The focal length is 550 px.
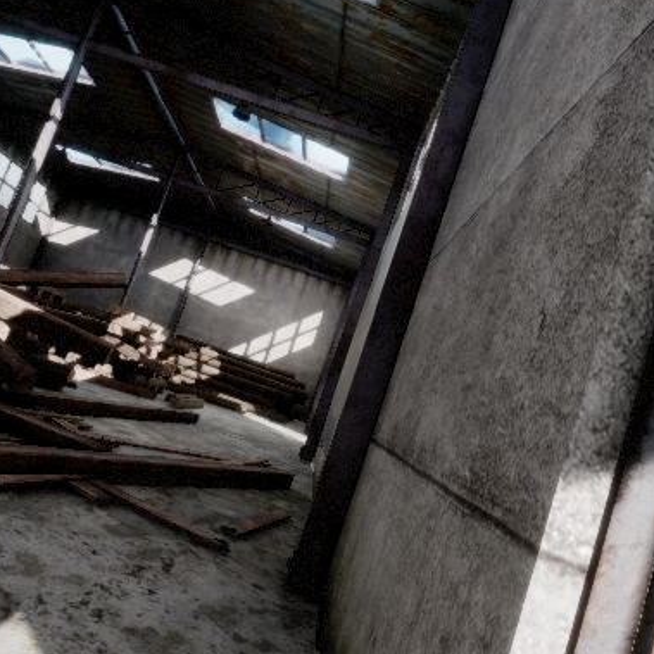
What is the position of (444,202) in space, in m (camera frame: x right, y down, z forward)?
(0.87, -0.93, 4.17)

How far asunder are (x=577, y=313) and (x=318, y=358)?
26704 millimetres

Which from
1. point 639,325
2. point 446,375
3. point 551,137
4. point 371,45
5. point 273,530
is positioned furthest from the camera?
point 371,45

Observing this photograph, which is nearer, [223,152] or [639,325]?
[639,325]

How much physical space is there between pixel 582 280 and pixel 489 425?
504mm

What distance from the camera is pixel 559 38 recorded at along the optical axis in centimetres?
236

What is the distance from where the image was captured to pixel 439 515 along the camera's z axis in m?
1.77

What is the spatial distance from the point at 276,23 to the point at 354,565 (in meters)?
11.3

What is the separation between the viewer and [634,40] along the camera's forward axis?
1.51 meters

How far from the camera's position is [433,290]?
11.1 ft

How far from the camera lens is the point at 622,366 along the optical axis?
3.70 ft

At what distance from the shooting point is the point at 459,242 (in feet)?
10.1

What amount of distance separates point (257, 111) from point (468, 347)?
14.9m

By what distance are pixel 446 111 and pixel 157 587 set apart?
3844 mm

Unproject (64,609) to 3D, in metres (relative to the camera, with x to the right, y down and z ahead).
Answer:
(-1.25, 1.35, 2.58)

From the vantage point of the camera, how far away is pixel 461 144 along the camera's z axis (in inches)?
167

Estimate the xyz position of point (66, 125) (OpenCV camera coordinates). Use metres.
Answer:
(-9.88, -7.63, 20.81)

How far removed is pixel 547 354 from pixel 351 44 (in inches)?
439

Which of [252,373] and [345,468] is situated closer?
[345,468]

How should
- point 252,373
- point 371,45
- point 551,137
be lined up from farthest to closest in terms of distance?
point 252,373 > point 371,45 > point 551,137

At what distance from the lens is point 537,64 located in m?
2.63

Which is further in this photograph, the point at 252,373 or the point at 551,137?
the point at 252,373

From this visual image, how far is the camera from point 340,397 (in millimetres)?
9090
